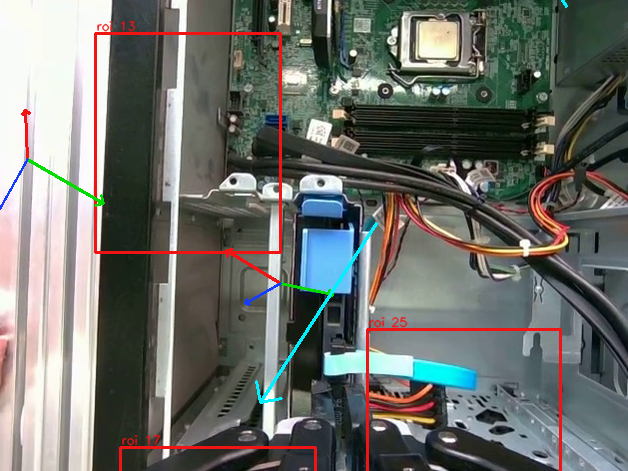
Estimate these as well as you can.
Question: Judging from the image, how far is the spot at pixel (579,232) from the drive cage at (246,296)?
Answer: The drive cage at (246,296) lies at a distance from the spot at pixel (579,232) of about 24.2cm.

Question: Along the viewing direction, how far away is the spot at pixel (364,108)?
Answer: Measured from the camera, the spot at pixel (364,108) is 29.6cm away.

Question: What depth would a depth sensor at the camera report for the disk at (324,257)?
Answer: From where the picture was taken, the disk at (324,257) is about 16.1cm away.

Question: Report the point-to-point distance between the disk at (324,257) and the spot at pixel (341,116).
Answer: In the real scene, the disk at (324,257) and the spot at pixel (341,116) are separated by 16.0cm, point to point.

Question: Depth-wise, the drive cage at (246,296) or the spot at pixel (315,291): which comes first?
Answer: Between the drive cage at (246,296) and the spot at pixel (315,291), the one closer to the camera is the spot at pixel (315,291).

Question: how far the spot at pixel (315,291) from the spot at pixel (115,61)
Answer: The distance of the spot at pixel (315,291) from the spot at pixel (115,61) is about 11.7cm.

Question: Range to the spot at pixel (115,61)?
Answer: The spot at pixel (115,61) has a depth from the camera of 14.8cm.

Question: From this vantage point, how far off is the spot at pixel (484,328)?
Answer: From the viewpoint of this photo, the spot at pixel (484,328) is 31.0cm away.

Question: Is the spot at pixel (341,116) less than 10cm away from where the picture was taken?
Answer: no

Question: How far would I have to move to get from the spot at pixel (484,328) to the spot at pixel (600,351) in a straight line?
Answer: Taking depth into account, the spot at pixel (484,328) and the spot at pixel (600,351) are 8.2cm apart.

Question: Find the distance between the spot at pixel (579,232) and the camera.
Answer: Relative to the camera, the spot at pixel (579,232) sits at a depth of 26.0cm.

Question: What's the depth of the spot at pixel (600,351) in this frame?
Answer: The z-distance from the camera to the spot at pixel (600,351) is 28.9cm.

